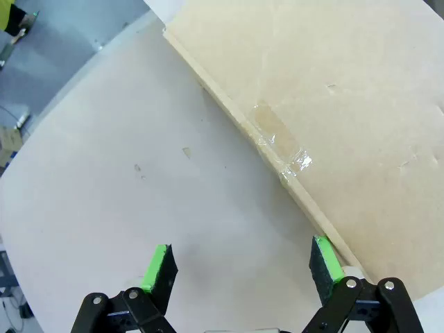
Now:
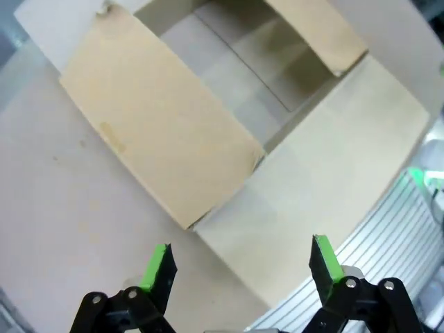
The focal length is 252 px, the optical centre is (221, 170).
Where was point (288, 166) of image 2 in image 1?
out of view
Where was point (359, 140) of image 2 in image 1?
out of view
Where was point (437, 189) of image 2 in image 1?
out of view
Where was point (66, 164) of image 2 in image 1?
[156, 178]
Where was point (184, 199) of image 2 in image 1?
[410, 267]
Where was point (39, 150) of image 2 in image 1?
[115, 152]
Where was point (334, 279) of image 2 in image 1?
on the gripper
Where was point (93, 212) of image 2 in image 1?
[192, 258]
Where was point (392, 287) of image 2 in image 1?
on the gripper
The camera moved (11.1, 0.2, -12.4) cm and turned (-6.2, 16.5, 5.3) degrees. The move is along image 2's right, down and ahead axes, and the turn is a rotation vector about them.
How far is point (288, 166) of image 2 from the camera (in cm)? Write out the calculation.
Same point in image 1: out of view, so can't triangulate
Estimated depth: about 28.0 cm
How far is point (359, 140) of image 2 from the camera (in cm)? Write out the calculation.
Same point in image 1: out of view, so can't triangulate
Estimated depth: about 27.9 cm
